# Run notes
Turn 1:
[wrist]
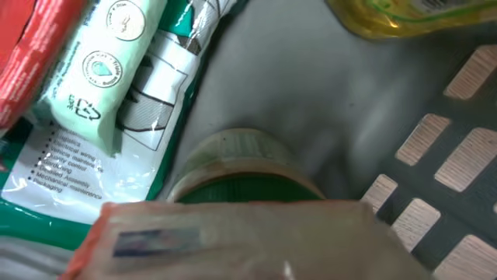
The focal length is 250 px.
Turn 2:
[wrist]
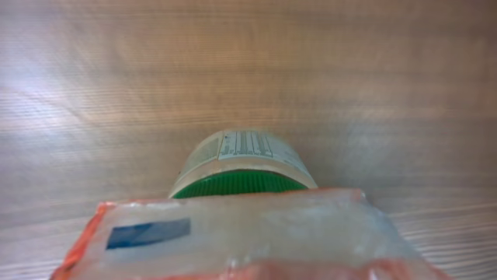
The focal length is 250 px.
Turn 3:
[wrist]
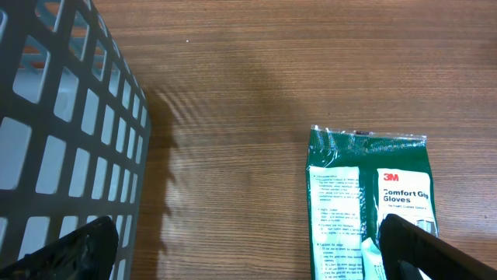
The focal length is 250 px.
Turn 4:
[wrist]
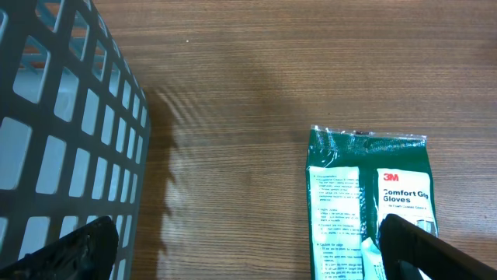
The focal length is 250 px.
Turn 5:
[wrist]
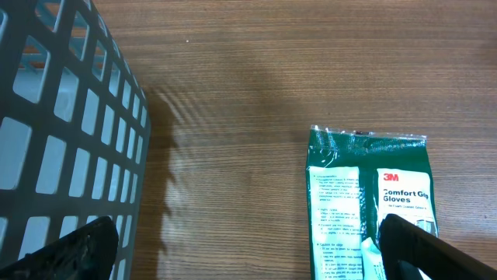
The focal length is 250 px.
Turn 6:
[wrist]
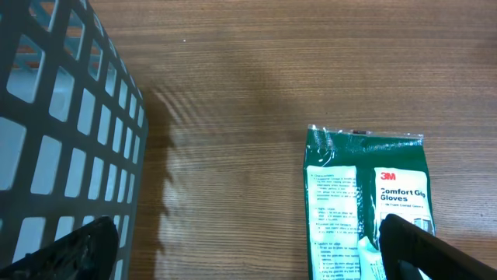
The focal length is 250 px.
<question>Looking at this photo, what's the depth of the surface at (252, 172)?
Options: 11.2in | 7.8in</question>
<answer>11.2in</answer>
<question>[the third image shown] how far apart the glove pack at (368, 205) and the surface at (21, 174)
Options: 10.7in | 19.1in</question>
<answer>10.7in</answer>
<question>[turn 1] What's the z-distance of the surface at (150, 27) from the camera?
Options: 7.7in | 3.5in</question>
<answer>3.5in</answer>
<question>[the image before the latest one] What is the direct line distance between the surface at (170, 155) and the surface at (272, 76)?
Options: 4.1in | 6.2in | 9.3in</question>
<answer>6.2in</answer>
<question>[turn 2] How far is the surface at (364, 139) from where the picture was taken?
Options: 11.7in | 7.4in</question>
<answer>11.7in</answer>
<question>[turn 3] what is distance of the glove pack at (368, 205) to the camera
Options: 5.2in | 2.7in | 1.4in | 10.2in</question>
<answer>10.2in</answer>
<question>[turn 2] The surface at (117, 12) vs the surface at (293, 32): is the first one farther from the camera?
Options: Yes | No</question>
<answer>No</answer>
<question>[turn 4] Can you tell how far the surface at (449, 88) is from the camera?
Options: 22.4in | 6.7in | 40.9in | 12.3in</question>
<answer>12.3in</answer>
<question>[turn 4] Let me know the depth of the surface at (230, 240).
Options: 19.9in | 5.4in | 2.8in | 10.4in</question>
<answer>10.4in</answer>
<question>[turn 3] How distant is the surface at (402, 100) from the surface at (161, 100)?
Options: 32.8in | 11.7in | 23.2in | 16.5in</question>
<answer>11.7in</answer>
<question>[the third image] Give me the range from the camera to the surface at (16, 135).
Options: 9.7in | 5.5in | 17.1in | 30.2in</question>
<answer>9.7in</answer>
